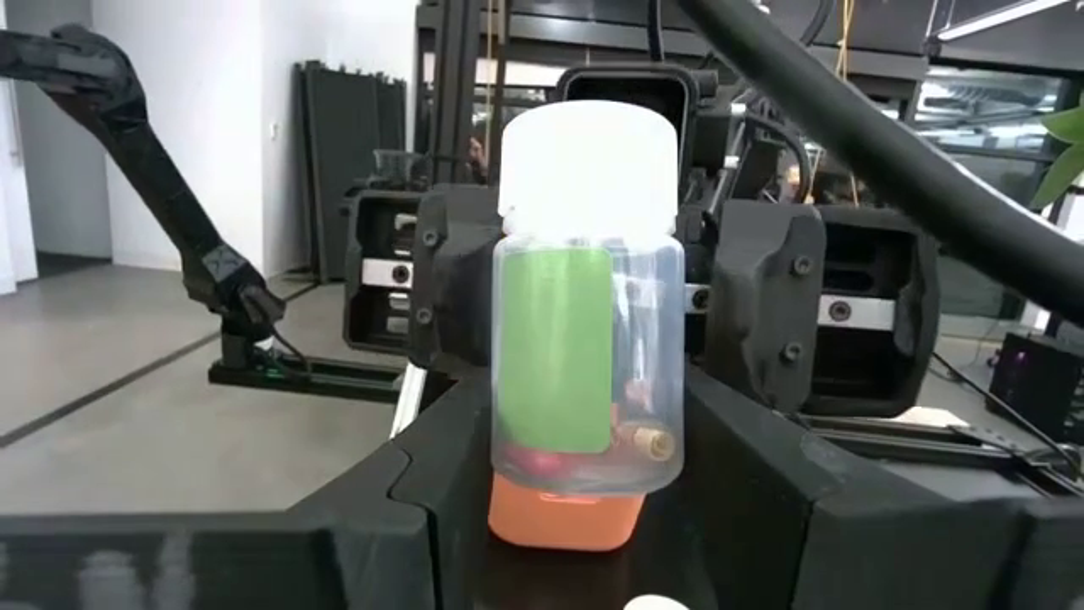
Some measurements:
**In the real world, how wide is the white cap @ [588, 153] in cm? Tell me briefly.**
roughly 3.1 cm

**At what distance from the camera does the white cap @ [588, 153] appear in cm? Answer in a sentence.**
The white cap @ [588, 153] sits about 9.0 cm away.

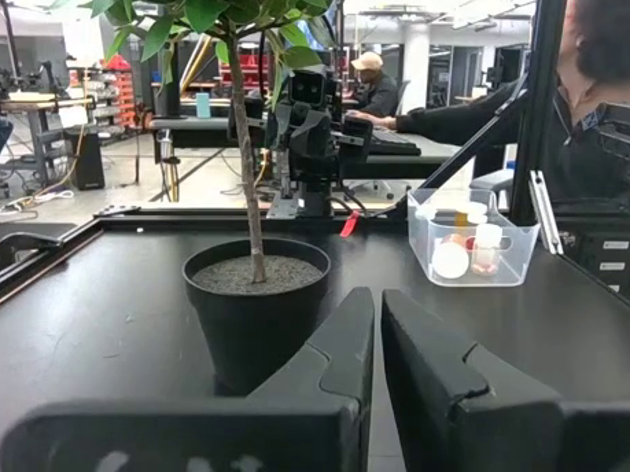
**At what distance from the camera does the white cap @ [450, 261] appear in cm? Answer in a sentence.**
The white cap @ [450, 261] sits about 57.5 cm away.

